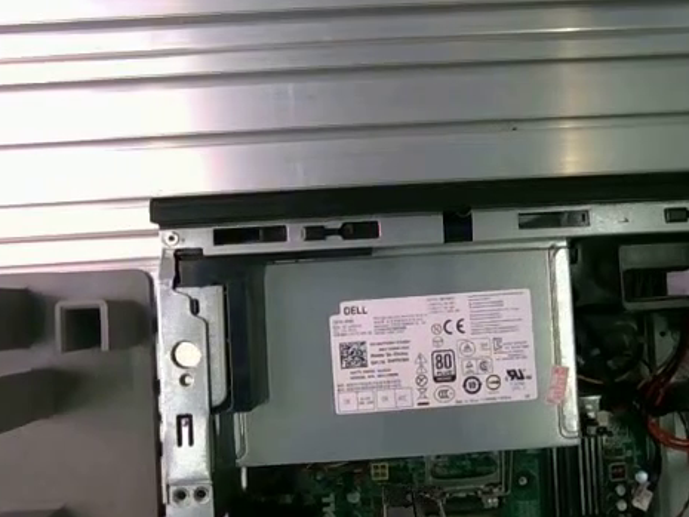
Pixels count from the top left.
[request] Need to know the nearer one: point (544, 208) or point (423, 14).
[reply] point (544, 208)
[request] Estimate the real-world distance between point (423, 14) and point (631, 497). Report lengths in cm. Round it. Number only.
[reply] 33
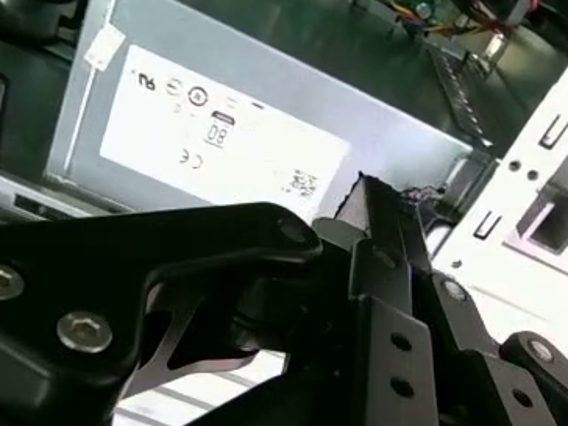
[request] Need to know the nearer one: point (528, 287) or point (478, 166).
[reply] point (478, 166)
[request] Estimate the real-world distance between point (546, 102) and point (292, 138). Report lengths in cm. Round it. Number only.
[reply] 8
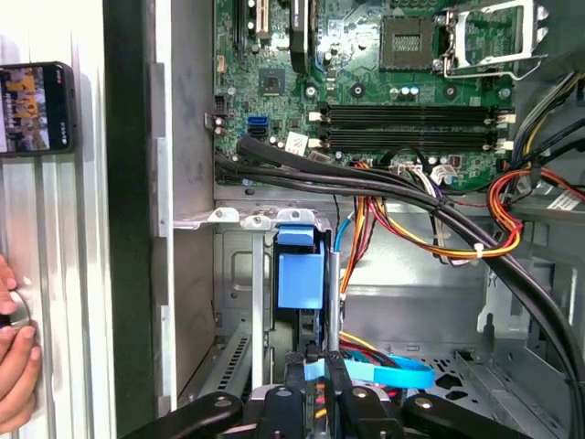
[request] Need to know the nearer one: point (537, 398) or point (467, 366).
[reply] point (537, 398)
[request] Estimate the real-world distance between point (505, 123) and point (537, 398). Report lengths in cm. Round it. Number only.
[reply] 21
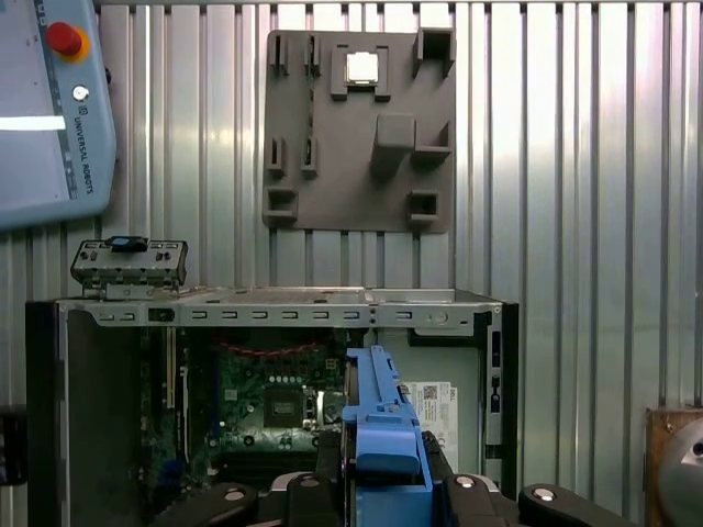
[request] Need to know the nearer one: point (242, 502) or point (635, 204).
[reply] point (242, 502)
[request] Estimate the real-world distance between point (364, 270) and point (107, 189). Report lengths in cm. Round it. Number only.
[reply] 28
